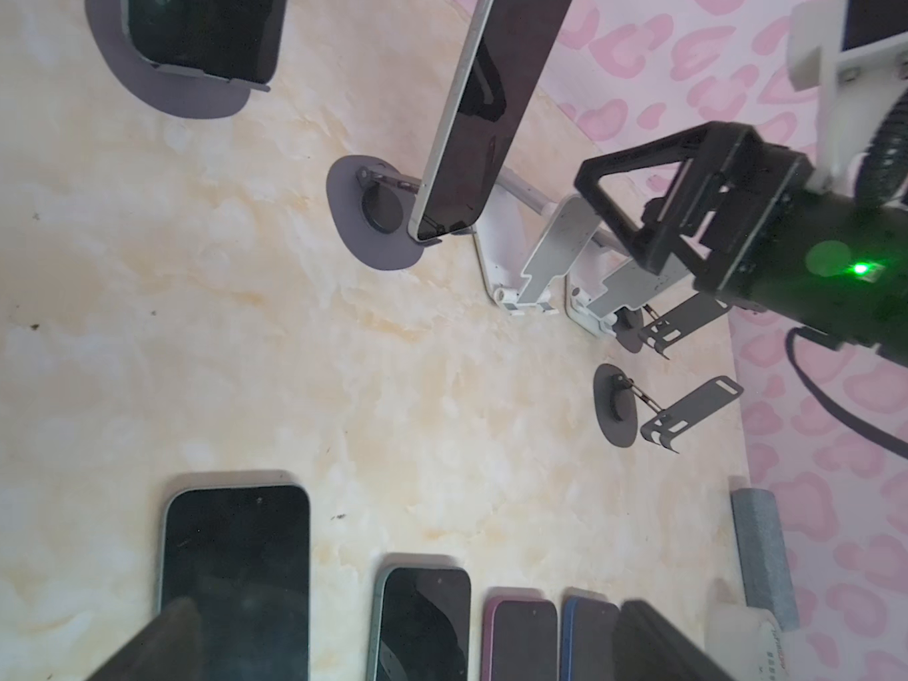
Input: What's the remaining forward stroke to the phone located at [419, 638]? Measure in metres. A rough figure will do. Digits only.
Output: 0.11
